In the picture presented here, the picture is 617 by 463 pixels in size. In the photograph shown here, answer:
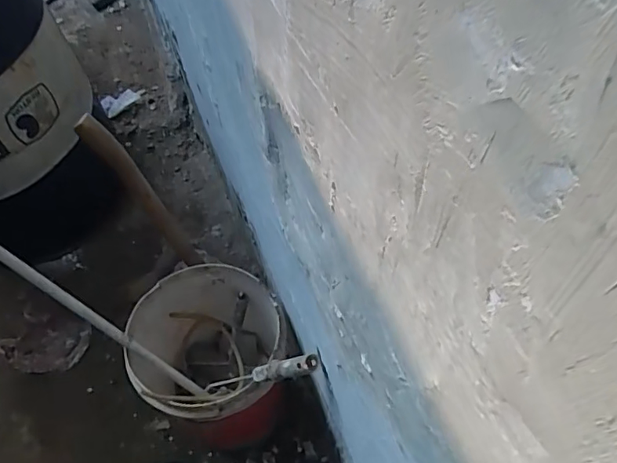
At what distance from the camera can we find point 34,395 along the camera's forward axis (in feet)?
4.495

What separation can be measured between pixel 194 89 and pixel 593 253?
133.0 cm

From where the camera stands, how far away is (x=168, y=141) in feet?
6.040

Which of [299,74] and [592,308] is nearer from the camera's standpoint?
[592,308]

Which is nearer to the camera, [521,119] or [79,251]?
[521,119]

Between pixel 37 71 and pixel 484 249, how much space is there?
1.252 m

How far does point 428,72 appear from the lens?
0.195m

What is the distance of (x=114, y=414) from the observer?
133.1cm

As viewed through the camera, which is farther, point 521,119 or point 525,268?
point 525,268

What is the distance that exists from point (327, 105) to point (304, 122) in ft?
0.218

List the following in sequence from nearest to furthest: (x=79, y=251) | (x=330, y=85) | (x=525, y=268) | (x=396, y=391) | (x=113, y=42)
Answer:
1. (x=525, y=268)
2. (x=330, y=85)
3. (x=396, y=391)
4. (x=79, y=251)
5. (x=113, y=42)

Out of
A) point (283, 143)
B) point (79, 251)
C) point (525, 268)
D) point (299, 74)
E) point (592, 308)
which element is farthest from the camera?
point (79, 251)

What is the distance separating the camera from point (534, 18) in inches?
5.30

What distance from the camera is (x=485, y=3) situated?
5.99 inches

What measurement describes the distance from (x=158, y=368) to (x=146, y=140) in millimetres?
1081

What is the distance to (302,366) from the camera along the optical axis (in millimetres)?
807

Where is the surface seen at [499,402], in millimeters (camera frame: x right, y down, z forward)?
(87, 78, 236)

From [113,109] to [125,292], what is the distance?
724 mm

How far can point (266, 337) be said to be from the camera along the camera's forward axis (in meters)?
1.332

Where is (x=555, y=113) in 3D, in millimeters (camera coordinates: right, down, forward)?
(66, -31, 138)

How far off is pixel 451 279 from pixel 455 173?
0.061 meters

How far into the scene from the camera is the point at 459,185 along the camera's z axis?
0.202m

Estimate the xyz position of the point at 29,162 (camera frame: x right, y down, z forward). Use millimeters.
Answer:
(-690, -170, 1263)
